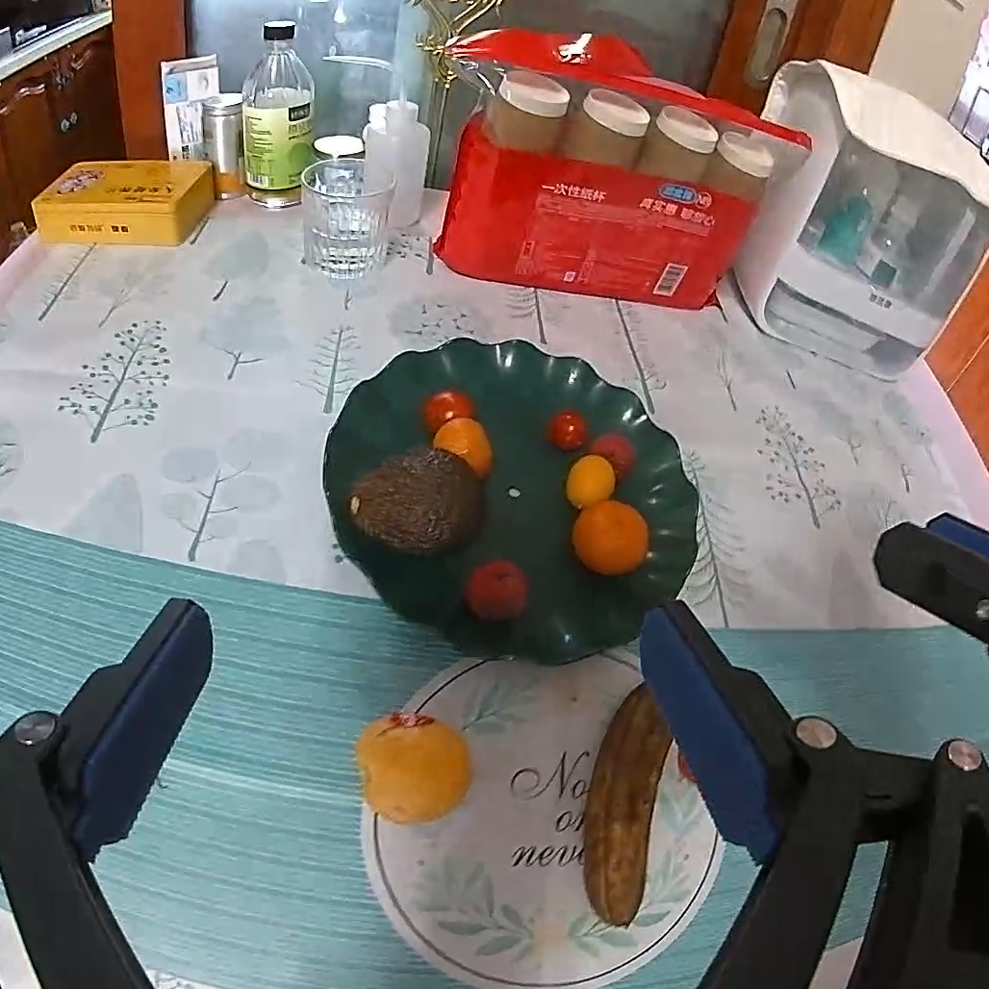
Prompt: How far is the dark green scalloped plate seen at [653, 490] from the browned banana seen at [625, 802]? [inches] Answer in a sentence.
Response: The browned banana seen at [625, 802] lies at a distance from the dark green scalloped plate seen at [653, 490] of about 8.3 inches.

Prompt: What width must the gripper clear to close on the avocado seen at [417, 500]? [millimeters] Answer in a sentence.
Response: The width of the avocado seen at [417, 500] is 67 millimeters.

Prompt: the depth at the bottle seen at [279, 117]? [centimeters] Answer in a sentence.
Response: The bottle seen at [279, 117] is at a depth of 49.6 centimeters.

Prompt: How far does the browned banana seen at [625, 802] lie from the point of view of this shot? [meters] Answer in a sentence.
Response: From the viewpoint of this photo, the browned banana seen at [625, 802] is 0.234 meters away.

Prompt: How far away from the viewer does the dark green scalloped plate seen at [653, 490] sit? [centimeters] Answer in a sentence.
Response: In camera coordinates, the dark green scalloped plate seen at [653, 490] has a depth of 37.8 centimeters.

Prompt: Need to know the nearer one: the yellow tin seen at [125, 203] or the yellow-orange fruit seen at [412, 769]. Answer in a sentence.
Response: The yellow tin seen at [125, 203] and the yellow-orange fruit seen at [412, 769] differ in depth, and the closer of them is the yellow-orange fruit.

